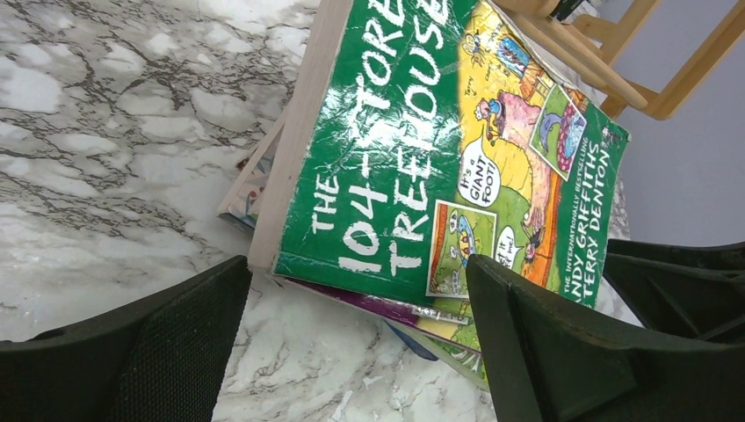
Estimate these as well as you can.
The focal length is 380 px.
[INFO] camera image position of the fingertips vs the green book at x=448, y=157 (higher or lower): lower
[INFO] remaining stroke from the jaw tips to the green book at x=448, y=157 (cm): 3.3
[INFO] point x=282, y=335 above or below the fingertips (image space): below
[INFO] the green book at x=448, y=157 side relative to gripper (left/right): right
